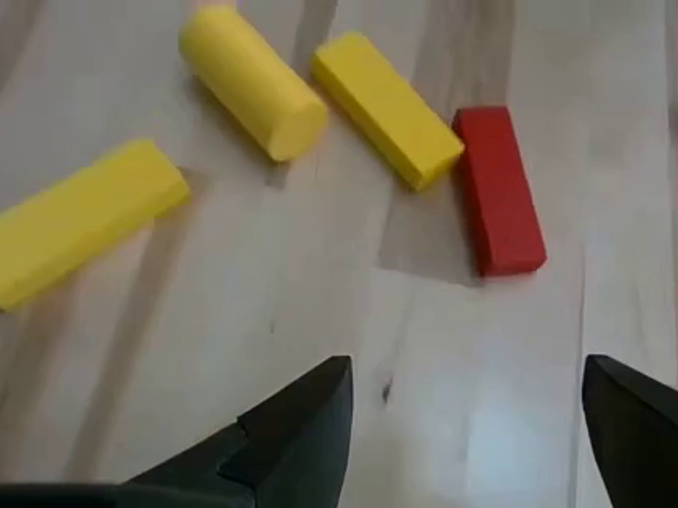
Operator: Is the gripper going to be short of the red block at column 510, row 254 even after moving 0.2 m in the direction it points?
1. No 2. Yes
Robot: 1
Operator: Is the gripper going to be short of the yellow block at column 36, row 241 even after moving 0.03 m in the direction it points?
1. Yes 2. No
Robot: 1
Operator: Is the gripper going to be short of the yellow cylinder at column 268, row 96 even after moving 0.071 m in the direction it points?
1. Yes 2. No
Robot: 1
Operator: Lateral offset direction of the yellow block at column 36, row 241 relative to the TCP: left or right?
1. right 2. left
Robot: 2
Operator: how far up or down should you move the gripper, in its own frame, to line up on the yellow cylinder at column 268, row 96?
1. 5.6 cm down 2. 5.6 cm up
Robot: 2
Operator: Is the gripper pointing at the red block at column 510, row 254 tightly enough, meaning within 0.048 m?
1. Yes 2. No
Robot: 1
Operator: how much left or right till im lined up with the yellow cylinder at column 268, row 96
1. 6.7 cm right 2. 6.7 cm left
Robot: 2
